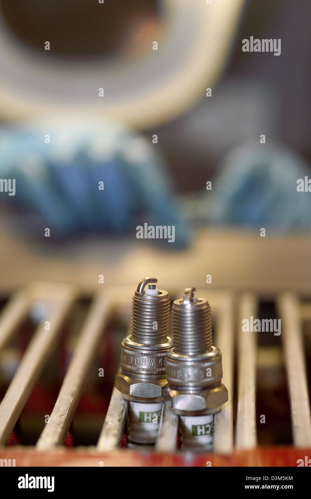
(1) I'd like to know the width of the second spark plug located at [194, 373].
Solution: approximately 19 millimetres
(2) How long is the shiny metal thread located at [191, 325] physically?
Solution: approximately 24 millimetres
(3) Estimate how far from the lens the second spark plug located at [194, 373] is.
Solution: approximately 296 millimetres
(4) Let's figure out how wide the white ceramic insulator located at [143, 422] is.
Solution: approximately 12 millimetres
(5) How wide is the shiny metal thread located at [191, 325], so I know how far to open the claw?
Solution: approximately 14 millimetres
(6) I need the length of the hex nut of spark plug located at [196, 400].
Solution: approximately 22 millimetres
